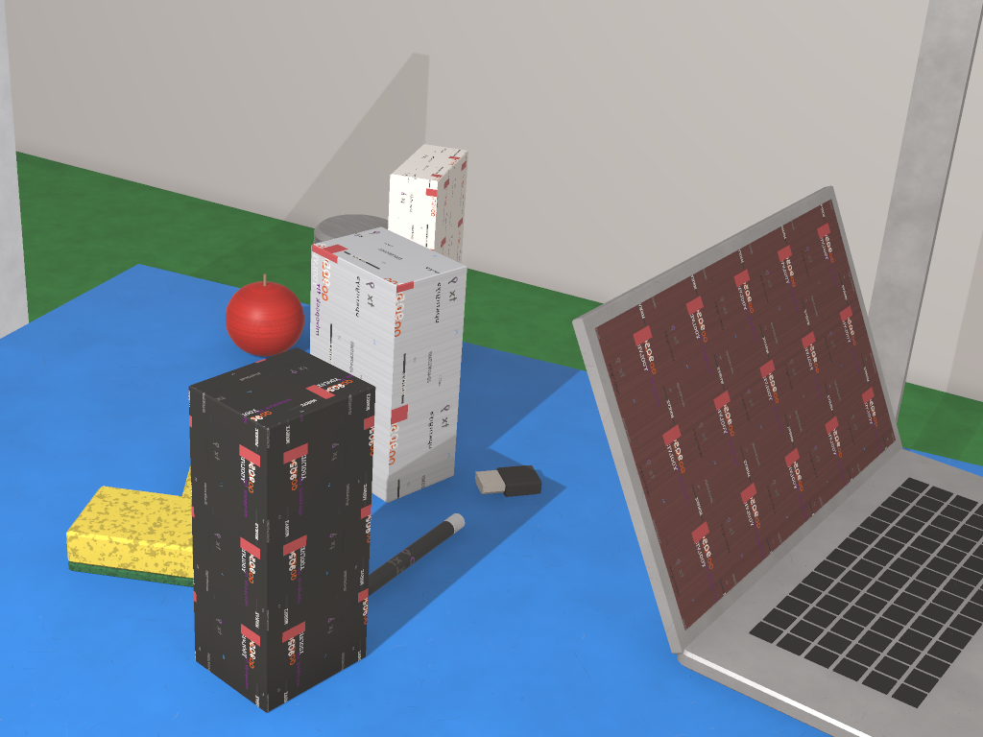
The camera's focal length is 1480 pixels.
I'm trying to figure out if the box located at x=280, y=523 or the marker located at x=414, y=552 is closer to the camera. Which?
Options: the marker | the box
the box
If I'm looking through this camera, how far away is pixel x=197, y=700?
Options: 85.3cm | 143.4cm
85.3cm
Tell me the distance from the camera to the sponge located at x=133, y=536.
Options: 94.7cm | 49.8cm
94.7cm
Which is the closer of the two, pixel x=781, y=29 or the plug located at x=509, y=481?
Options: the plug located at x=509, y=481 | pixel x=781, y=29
the plug located at x=509, y=481
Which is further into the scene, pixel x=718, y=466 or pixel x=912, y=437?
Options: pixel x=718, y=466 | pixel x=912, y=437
pixel x=912, y=437
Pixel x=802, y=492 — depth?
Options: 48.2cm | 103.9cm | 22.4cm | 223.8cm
103.9cm
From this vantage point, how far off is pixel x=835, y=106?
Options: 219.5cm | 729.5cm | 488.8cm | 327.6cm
327.6cm
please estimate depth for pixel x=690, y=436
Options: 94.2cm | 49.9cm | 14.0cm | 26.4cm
94.2cm
